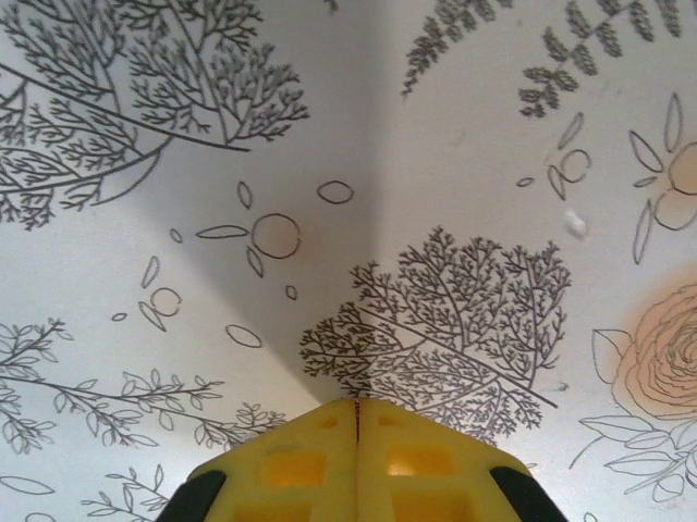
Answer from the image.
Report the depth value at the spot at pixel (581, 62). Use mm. 73 millimeters
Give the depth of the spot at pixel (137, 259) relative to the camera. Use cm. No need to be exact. 8 centimeters
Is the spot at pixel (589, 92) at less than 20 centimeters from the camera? yes
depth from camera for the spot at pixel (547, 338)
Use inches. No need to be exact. 4 inches
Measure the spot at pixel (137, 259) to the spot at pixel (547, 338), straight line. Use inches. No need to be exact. 3 inches
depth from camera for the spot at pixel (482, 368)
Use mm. 94 millimeters
